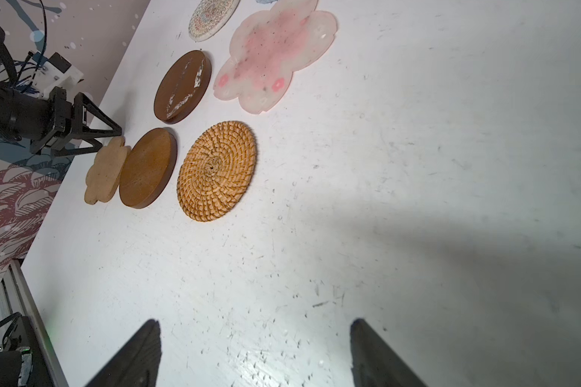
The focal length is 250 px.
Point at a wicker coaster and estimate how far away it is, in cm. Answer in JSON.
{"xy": [217, 169], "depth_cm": 26.6}
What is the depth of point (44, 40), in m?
0.543
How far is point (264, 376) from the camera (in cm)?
17.3
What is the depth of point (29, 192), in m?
0.565
